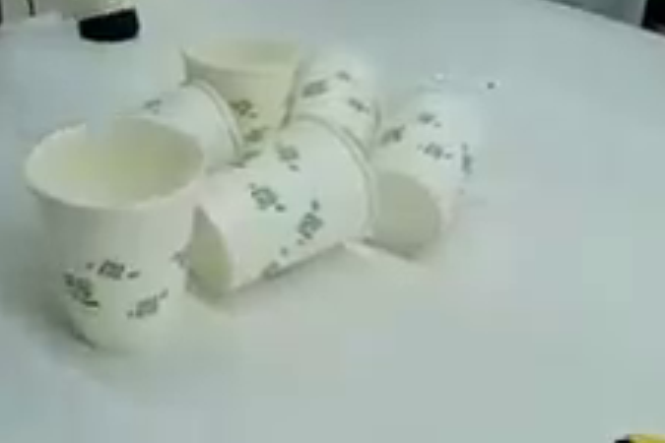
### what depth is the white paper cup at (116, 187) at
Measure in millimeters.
~272 millimeters.

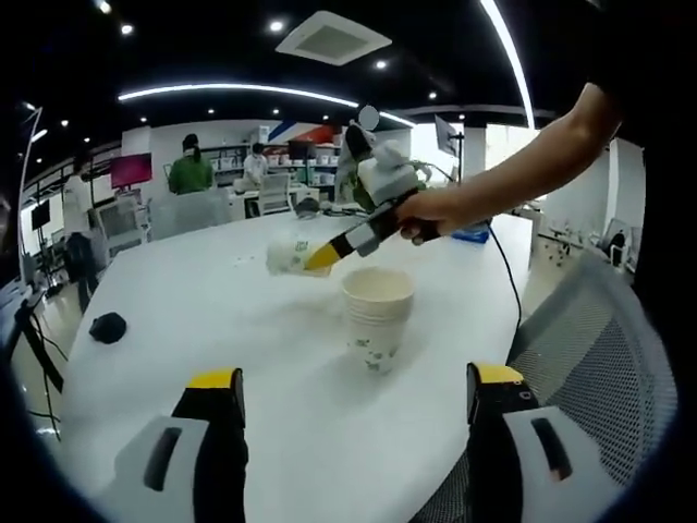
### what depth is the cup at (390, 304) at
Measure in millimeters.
~195 millimeters.

